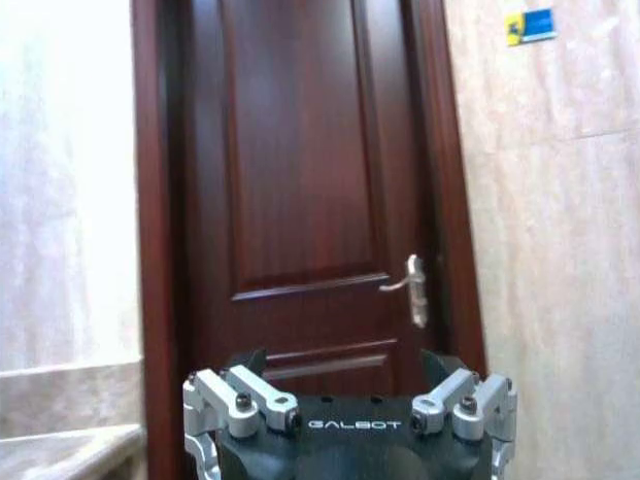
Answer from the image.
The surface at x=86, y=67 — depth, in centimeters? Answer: ~97.2 cm
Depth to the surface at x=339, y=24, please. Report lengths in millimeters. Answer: ~1013 mm
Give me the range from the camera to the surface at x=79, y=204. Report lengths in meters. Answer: ~0.917 m
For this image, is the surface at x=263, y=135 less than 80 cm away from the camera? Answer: nope
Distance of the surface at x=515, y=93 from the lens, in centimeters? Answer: ~84.8 cm
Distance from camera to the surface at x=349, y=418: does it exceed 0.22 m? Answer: nope
